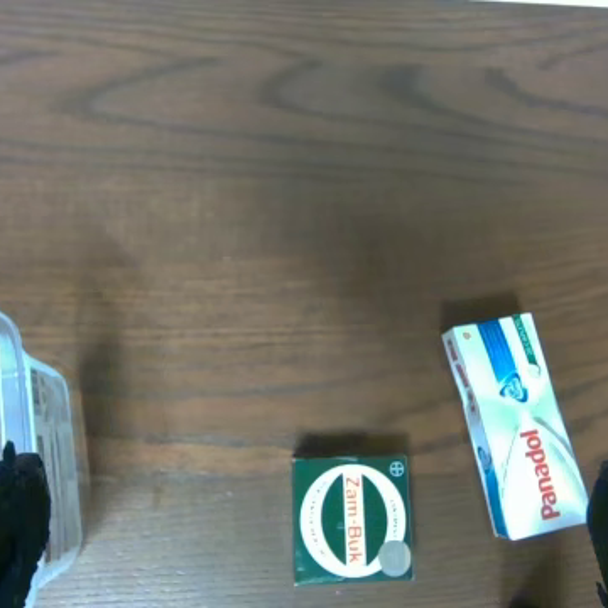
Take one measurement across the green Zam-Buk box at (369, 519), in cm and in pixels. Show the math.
Real size ~ 6.2 cm
Edge pixels: (294, 521), (410, 518)
Size in the image = sqrt((410 - 294)**2 + (521 - 518)**2) = 116 px
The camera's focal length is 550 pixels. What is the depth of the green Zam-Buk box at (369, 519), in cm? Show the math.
Distance from the camera = focal length * real size / size in the image = 550 * 6.2 / 116 = 29.4 cm
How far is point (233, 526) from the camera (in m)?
0.305
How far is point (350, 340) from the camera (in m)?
0.340
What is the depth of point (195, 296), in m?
0.338
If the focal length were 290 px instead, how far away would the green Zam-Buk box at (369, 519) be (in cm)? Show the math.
Distance from the camera = focal length * real size / size in the image = 290 * 6.2 / 116 = 15.5 cm
